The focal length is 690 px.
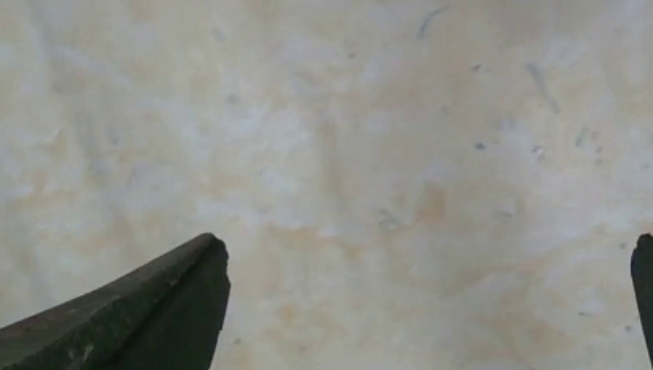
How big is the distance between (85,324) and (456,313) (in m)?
0.259

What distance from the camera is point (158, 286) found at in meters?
0.120

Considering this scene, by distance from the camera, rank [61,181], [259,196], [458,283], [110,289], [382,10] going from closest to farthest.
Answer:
[110,289], [382,10], [458,283], [259,196], [61,181]

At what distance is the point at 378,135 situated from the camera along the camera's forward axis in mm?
316

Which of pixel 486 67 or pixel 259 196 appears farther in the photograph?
pixel 259 196

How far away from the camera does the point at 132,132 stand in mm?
376

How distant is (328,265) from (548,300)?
11.2cm

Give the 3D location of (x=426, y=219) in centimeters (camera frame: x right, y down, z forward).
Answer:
(4.8, 1.6, 32.3)

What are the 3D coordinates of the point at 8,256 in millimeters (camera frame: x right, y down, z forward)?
(-188, 42, 457)

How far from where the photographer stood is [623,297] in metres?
0.295

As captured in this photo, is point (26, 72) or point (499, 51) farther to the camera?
point (26, 72)

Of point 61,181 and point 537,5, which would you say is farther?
point 61,181

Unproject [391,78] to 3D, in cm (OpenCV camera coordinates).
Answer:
(2.9, -4.7, 30.2)

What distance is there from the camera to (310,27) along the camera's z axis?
0.309 metres

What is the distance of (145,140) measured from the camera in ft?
1.232

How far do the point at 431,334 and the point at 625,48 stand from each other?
172 mm

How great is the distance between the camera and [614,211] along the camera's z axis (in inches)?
11.08

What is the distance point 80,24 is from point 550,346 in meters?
0.280

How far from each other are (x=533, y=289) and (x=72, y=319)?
24.9cm

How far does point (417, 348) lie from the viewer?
35.5 cm

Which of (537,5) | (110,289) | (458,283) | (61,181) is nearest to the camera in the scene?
(110,289)

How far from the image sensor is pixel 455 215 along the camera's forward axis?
315 mm

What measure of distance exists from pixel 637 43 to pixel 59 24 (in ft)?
0.917
